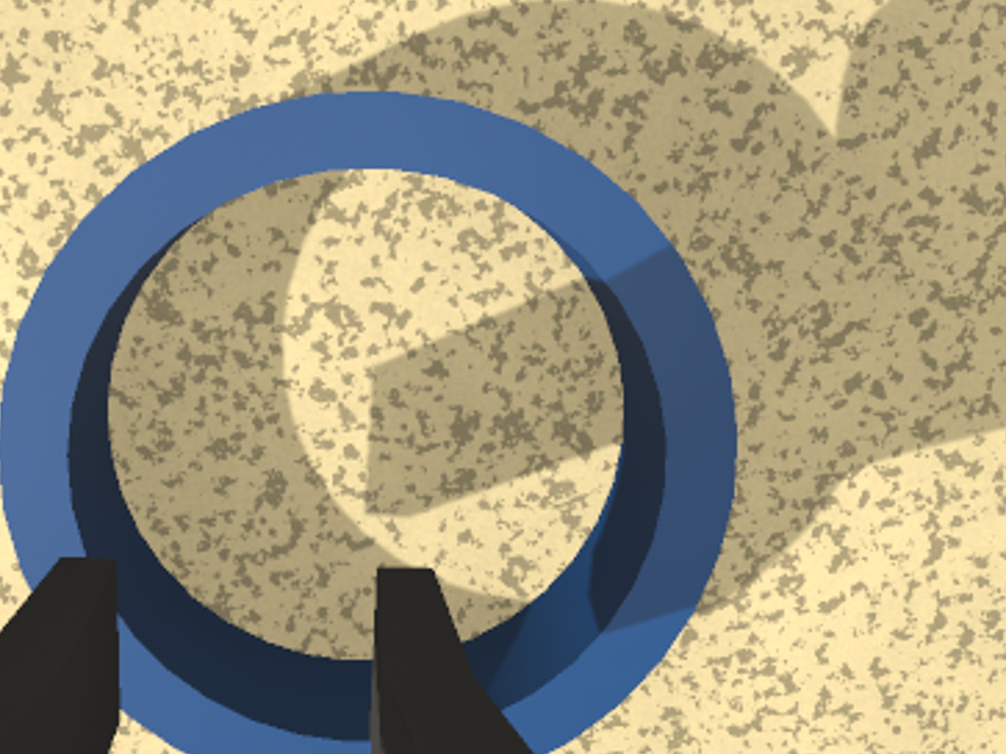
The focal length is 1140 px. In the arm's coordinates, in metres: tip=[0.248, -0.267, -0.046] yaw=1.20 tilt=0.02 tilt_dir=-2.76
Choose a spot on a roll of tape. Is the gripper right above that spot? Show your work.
Roll of tape: at (519, 658)
Spot straight below the gripper: (267, 545)
Error right in the image: about 0.037 m
Error up in the image: about -0.010 m
Image right, in the arm's axes = (cos(yaw), sin(yaw)) = (cos(1.20), sin(1.20)) = (0.362, 0.932)
Image up, in the arm's axes = (-sin(yaw), cos(yaw)) = (-0.932, 0.362)
Move = error right * image right + error up * image up = 0.037 * (0.362, 0.932) + (-0.010) * (-0.932, 0.362) = (0.023, 0.031) m
Target = tip + move = (0.248, -0.267) + (0.023, 0.031) = (0.271, -0.236) m
Length of the move = sqrt(0.023^2 + 0.031^2) = 0.039 m
Lined up (within 0.02 m)? 0.039 >= 0.02, so no
